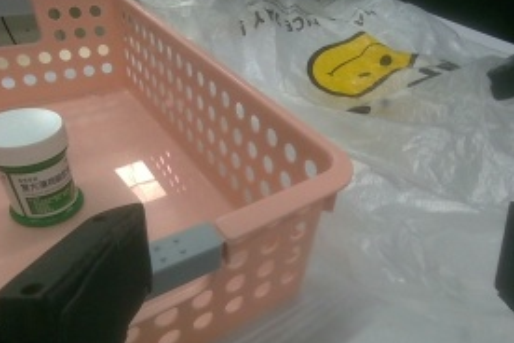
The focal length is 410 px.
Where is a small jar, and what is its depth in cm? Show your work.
Pixel: (21, 135)
Opposite edges: (12, 110), (50, 224)
Apparent span = sqrt((50 - 12)**2 + (224 - 110)**2) = 120 px
Actual span ~ 6.4 cm
Distance from the camera = focal length * actual span / apparent span = 410 * 6.4 / 120 = 21.9 cm
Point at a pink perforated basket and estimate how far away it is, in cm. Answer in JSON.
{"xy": [185, 144], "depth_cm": 28.9}
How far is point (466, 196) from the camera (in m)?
0.291
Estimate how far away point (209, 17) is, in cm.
36.3
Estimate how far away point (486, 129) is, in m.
0.363
